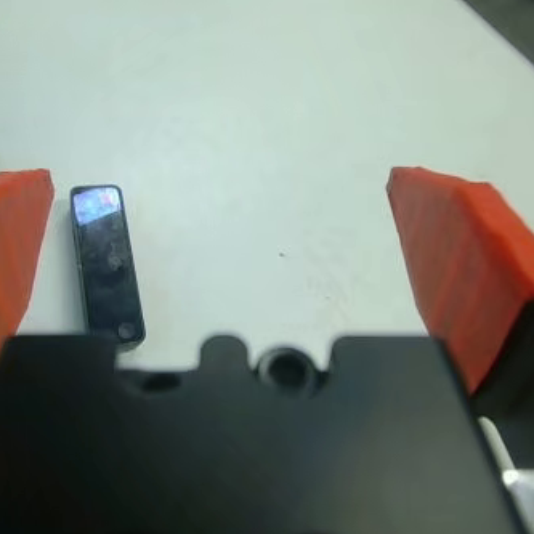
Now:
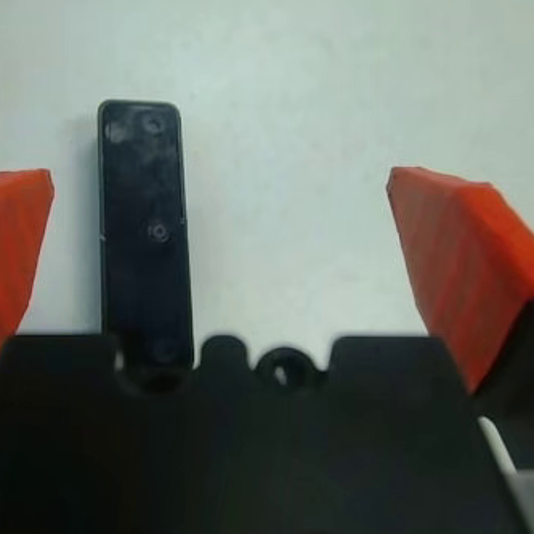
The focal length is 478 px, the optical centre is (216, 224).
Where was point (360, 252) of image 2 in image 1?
[248, 267]
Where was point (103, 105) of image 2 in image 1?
[72, 189]
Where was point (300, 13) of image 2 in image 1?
[191, 127]
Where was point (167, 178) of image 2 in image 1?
[116, 228]
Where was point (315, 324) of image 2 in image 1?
[224, 315]
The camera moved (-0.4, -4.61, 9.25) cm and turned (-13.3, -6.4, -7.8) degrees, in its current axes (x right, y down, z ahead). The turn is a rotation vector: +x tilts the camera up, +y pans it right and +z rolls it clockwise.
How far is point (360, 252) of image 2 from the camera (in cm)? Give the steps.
Same point in image 1: (248, 267)
Lens distortion: small
Corrected for the turn = (248, 267) rotated by (13.3, 6.4, 7.8) degrees = (304, 163)
Parallax in y = 163 − 252 = -89 px
Pixels from centre = 163 − 224 = -61 px
Depth = (focal length × move down − pixels from centre × move ahead) ÷ parallax = (478 × (-4.61) − (-61) × 9.25) ÷ (-89) = (-2203.58 − (-564.25)) ÷ (-89) = -1639.33 ÷ (-89) = 18.4 cm
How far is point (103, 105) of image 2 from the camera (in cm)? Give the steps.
Same point in image 1: (72, 189)
Lens distortion: small
Corrected for the turn = (72, 189) rotated by (13.3, 6.4, 7.8) degrees = (137, 60)
Parallax in y = 60 − 105 = -45 px
Pixels from centre = 60 − 224 = -164 px
Depth = (focal length × move down − pixels from centre × move ahead) ÷ parallax = (478 × (-4.61) − (-164) × 9.25) ÷ (-45) = (-2203.58 − (-1517)) ÷ (-45) = -686.58 ÷ (-45) = 15.3 cm
